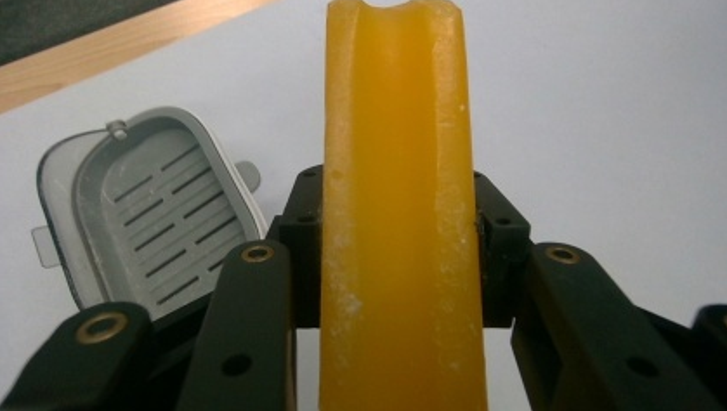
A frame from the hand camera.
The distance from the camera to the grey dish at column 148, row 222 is 20 cm.
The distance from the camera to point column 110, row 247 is 20 cm.
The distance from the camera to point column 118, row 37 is 30 cm.
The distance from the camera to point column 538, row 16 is 31 cm.
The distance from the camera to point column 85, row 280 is 18 cm.
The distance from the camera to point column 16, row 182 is 23 cm.
